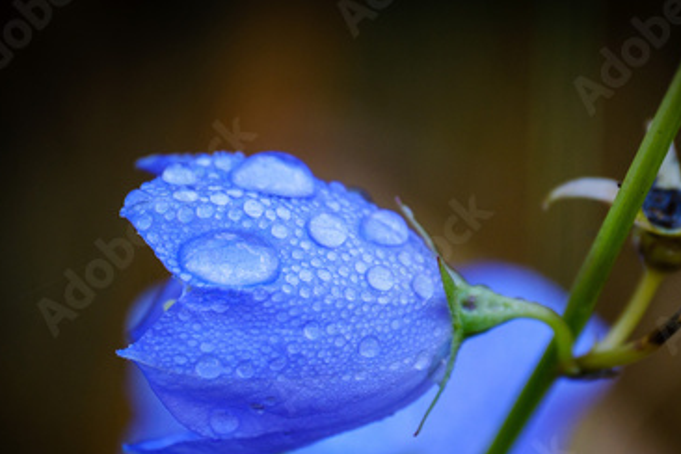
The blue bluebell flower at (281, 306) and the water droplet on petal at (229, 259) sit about 0.4 centimetres from each other.
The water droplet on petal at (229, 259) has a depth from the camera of 7.4 centimetres.
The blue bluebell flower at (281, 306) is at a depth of 7.5 centimetres.
